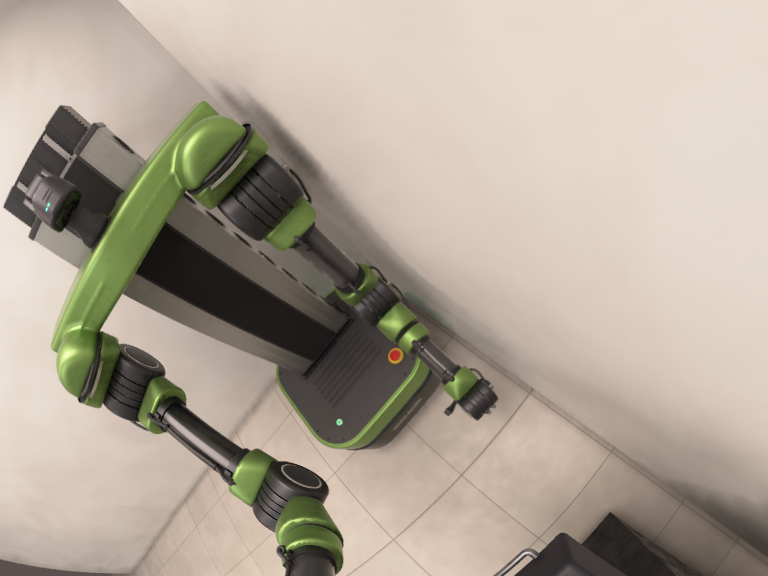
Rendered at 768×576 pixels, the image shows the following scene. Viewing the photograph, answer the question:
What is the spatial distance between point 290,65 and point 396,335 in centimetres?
58.9

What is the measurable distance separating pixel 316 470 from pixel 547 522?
0.884 meters

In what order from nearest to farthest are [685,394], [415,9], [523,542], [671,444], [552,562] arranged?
1. [415,9]
2. [685,394]
3. [552,562]
4. [671,444]
5. [523,542]

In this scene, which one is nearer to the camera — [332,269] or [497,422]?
[332,269]

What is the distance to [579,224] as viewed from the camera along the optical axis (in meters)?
0.172

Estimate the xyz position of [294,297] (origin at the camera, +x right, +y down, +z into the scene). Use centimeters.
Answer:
(-24.3, 2.6, 82.6)

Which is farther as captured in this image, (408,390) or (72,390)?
(408,390)

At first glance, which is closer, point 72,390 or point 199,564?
point 72,390

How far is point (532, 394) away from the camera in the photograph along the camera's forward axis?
89.9 centimetres

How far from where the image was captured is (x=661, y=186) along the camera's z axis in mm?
99

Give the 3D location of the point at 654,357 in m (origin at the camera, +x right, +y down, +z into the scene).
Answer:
(0.251, 0.064, 0.209)

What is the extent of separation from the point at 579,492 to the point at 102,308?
49.54 inches

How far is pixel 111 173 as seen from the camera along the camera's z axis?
38.6 centimetres

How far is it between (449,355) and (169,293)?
0.906 metres

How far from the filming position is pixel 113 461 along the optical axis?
0.905 metres

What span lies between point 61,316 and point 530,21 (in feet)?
2.344

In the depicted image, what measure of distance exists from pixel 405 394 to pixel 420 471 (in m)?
0.334

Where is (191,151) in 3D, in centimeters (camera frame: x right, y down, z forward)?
(-26.5, -18.8, 34.6)

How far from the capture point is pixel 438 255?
460mm

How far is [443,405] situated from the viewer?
1.019 meters

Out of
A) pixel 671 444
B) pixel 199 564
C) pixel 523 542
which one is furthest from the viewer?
pixel 199 564

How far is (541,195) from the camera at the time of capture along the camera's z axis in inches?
7.05

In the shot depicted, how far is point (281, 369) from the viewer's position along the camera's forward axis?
1.073 meters
